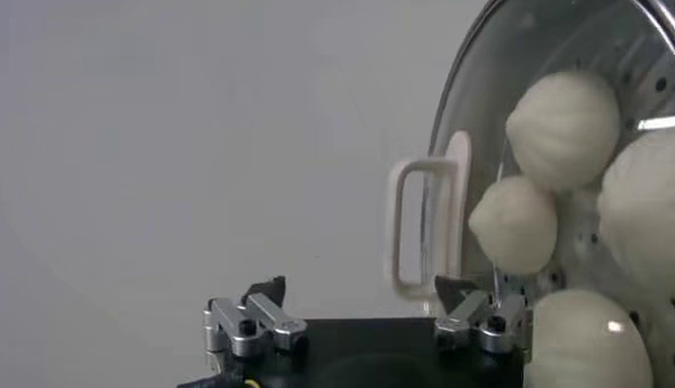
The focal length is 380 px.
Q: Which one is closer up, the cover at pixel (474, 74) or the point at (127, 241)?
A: cover at pixel (474, 74)
